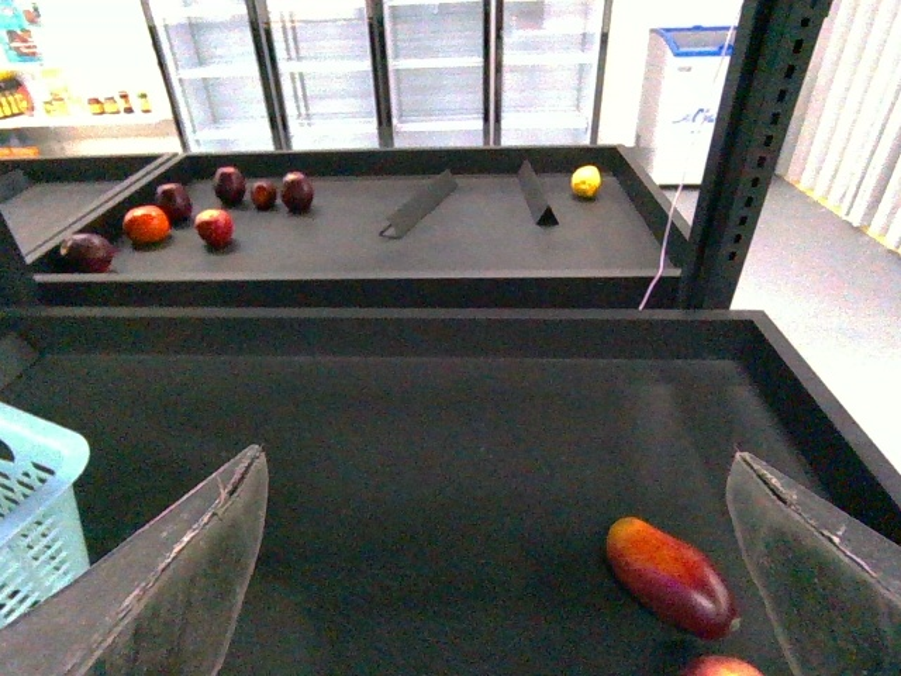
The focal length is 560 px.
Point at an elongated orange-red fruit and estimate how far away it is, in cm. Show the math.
Pixel: (672, 575)
Edges: (647, 606), (695, 548)
Size in the image = sqrt((695 - 647)**2 + (606 - 548)**2) = 75 px
True size ~ 6.5 cm
Distance = focal length * true size / size in the image = 560 * 6.5 / 75 = 48.5 cm
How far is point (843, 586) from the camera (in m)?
0.074
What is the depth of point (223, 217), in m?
1.157
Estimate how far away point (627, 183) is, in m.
1.384
